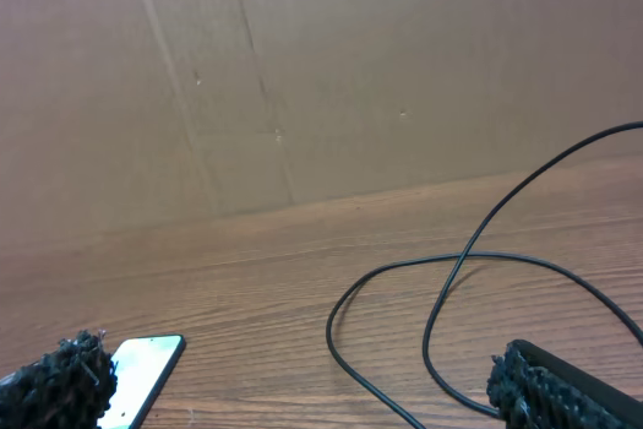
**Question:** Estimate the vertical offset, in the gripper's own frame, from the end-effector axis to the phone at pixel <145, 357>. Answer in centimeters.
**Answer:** Down 21.9 centimeters.

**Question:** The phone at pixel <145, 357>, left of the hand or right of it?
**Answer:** Left.

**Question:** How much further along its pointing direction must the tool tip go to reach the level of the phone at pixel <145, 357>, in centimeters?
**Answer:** Approximately 22.1 centimeters.

